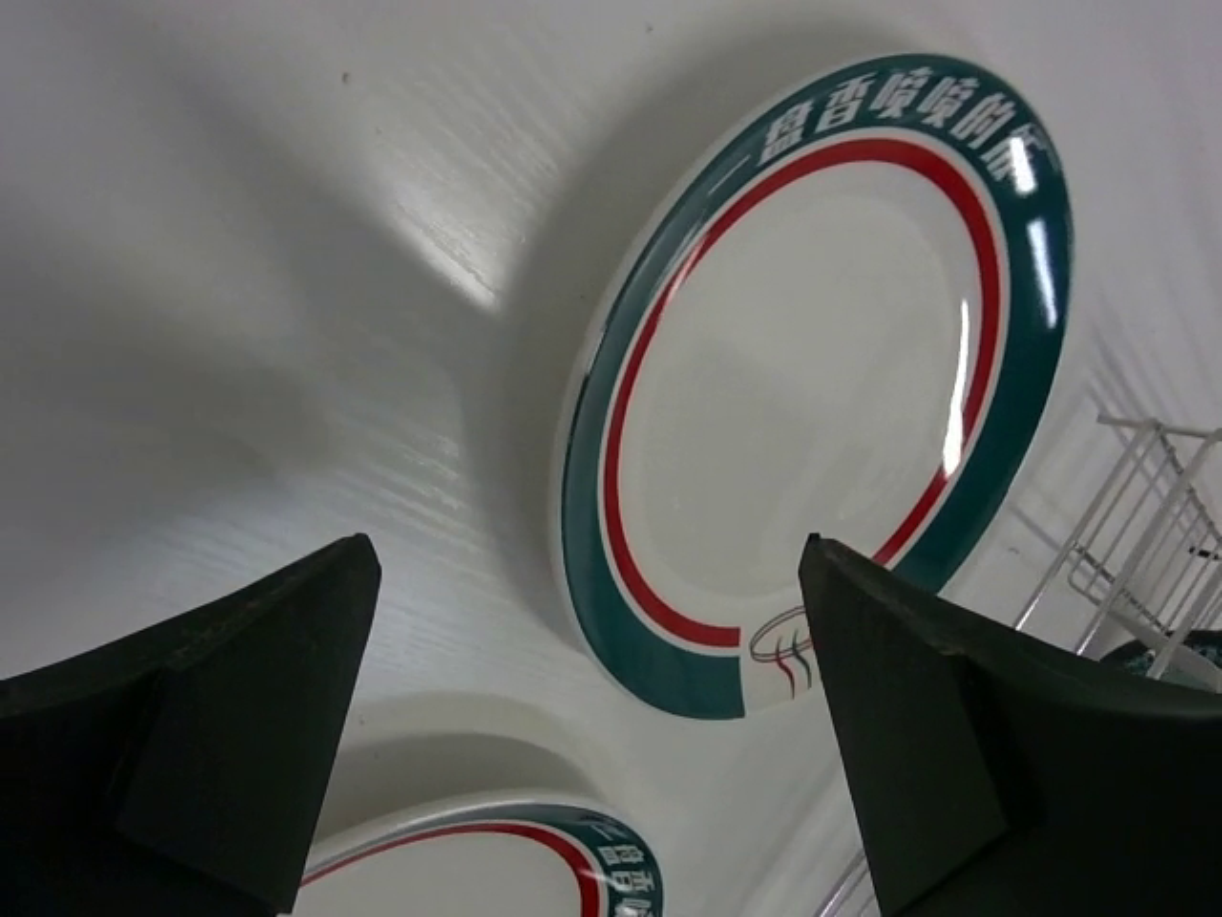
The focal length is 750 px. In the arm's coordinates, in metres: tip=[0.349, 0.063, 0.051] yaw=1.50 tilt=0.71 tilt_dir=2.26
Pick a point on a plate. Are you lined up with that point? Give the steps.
Plate: at (821, 354)
Going straight down, the gripper lands at: (494, 476)
Gap right in the image: about 0.105 m
Gap up in the image: about 0.016 m
Image right, in the arm's axes = (cos(yaw), sin(yaw)) = (cos(1.50), sin(1.50)) = (0.071, 0.997)
Image up, in the arm's axes = (-sin(yaw), cos(yaw)) = (-0.997, 0.071)
Move = gap right * image right + gap up * image up = 0.105 * (0.071, 0.997) + 0.016 * (-0.997, 0.071) = (-0.008, 0.106) m
Goal = tip + move = (0.349, 0.063) + (-0.008, 0.106) = (0.341, 0.169) m
Length of the move = sqrt((-0.008)^2 + 0.106^2) = 0.106 m
Lined up (within 0.02 m)? 0.106 >= 0.02, so no
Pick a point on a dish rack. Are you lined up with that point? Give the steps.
Dish rack: at (1138, 554)
Going straight down, the gripper lands at: (494, 476)
Gap right in the image: about 0.400 m
Gap up in the image: about -0.150 m
Image right, in the arm's axes = (cos(yaw), sin(yaw)) = (cos(1.50), sin(1.50)) = (0.071, 0.997)
Image up, in the arm's axes = (-sin(yaw), cos(yaw)) = (-0.997, 0.071)
Move = gap right * image right + gap up * image up = 0.400 * (0.071, 0.997) + (-0.150) * (-0.997, 0.071) = (0.178, 0.388) m
Goal = tip + move = (0.349, 0.063) + (0.178, 0.388) = (0.527, 0.451) m
Length of the move = sqrt(0.178^2 + 0.388^2) = 0.427 m
Lined up (within 0.02 m)? 0.427 >= 0.02, so no
